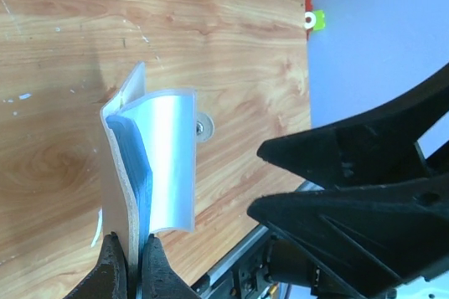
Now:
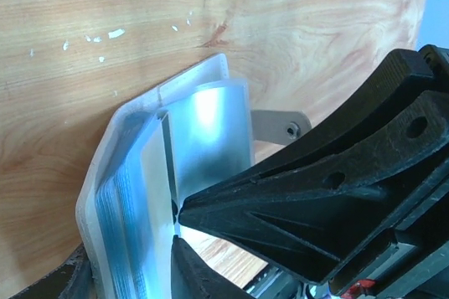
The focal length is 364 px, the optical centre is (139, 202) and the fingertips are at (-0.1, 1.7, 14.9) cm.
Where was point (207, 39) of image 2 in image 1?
[100, 97]
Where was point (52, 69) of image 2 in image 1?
out of view
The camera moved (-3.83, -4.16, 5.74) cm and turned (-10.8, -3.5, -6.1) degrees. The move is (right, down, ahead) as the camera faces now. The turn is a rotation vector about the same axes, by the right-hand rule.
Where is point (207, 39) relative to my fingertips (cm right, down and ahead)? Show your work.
Same point in image 1: (100, 97)
Lens distortion: small
With the camera's turn undone = (100, 97) rotated by (10.8, 3.5, 6.1) degrees = (136, 15)
Parallax in x = 136 - 207 = -71 px
Pixels from centre = 136 - 139 = -3 px
Depth = (focal length * move right - pixels from centre * move ahead) / parallax = (364 * (-3.83) - (-3) * 5.74) / (-71) = (-1394.12 - (-17.22)) / (-71) = -1376.9 / (-71) = 19.4 cm
Right of the camera = (x - centre x) * depth / focal length = (207 - 139) * 19.4 / 364 = 3.6 cm
Down from the camera = (y - centre y) * depth / focal length = (39 - 202) * 19.4 / 364 = -8.7 cm
From the fingertips = (right, down, depth) - fingertips = (3.6, -8.7, 19.4) - (-0.1, 1.7, 14.9) = (3.7, -10.4, 4.5) cm
Between the fingers? no
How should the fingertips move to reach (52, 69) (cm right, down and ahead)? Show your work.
Same point in image 1: out of view, so can't triangulate
Estimated depth ~ 13.7 cm
Right of the camera = (x - centre x) * depth / focal length = (52 - 139) * 13.7 / 364 = -3.3 cm
Down from the camera = (y - centre y) * depth / focal length = (69 - 202) * 13.7 / 364 = -5.0 cm
From the fingertips = (right, down, depth) - fingertips = (-3.3, -5.0, 13.7) - (-0.1, 1.7, 14.9) = (-3.2, -6.7, -1.2) cm
Between the fingers? no
